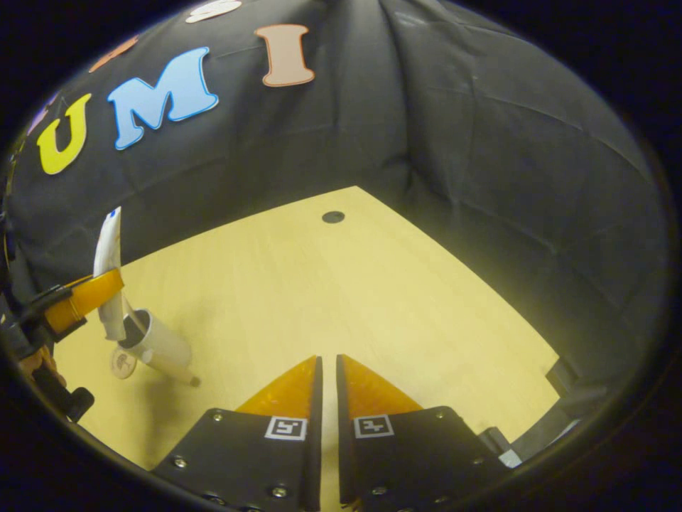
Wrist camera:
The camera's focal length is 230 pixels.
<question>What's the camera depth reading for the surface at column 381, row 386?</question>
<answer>9.9 cm.</answer>
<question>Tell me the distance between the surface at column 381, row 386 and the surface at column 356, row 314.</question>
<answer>22.7 cm.</answer>
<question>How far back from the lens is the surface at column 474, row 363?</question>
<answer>23.5 cm.</answer>
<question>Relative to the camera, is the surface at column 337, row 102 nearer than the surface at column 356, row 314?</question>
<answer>Nope.</answer>
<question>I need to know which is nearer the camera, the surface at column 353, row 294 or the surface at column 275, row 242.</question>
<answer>The surface at column 353, row 294.</answer>
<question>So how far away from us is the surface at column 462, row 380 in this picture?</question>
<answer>22.0 cm.</answer>
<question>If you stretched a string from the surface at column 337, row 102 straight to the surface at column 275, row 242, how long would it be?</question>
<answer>54.1 cm.</answer>
